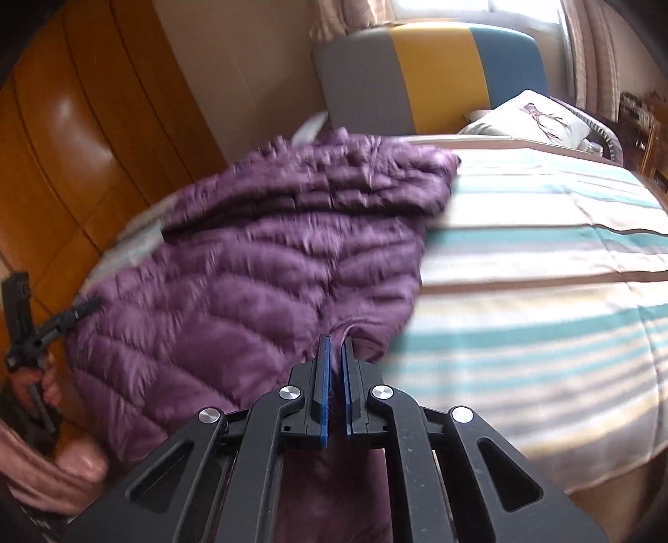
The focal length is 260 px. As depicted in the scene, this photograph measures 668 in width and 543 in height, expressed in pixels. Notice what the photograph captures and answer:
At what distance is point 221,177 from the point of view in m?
0.457

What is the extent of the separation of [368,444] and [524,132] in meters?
0.854

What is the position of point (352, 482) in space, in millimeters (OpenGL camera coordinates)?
(10, -118, -115)

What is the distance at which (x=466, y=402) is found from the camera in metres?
0.142

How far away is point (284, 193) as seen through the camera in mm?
320

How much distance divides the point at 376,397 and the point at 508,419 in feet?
0.410

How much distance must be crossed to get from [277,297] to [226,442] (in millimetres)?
155

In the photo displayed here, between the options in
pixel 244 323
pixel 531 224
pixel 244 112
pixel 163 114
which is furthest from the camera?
pixel 244 112

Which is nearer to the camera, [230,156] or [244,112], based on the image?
[244,112]

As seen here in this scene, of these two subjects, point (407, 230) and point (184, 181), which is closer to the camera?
point (407, 230)

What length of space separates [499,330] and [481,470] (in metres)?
0.155

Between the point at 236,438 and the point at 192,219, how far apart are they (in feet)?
1.297

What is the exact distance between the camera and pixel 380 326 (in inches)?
6.60

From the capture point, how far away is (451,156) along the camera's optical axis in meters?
0.299

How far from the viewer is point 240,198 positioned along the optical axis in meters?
0.336

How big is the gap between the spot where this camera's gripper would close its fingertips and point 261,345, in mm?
77

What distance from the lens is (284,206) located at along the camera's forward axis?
1.025 feet

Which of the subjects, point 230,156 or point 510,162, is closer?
point 510,162

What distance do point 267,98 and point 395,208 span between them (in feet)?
4.983

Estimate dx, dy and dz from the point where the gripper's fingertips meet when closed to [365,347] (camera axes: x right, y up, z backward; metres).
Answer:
(0.019, -0.008, -0.032)

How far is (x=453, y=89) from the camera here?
2.648 ft

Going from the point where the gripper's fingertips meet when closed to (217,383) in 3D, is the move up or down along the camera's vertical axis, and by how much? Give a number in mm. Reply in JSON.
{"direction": "down", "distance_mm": 42}

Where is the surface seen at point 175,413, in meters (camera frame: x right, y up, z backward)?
(-0.125, -0.106, -0.153)

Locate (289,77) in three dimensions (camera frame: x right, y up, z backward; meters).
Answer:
(-0.264, 1.169, -1.140)

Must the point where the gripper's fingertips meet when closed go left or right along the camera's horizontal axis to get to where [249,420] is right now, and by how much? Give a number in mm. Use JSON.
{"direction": "left", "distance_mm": 26}

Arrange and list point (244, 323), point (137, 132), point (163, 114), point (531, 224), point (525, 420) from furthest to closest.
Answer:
point (163, 114) → point (137, 132) → point (531, 224) → point (244, 323) → point (525, 420)

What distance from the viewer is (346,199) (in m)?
0.291
